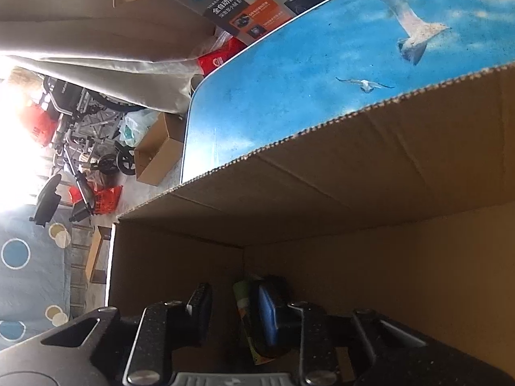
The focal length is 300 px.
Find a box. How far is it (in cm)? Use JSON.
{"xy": [156, 166], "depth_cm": 139.4}
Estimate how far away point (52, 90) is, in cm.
131.5
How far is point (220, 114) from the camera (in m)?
0.357
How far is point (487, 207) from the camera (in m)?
0.134
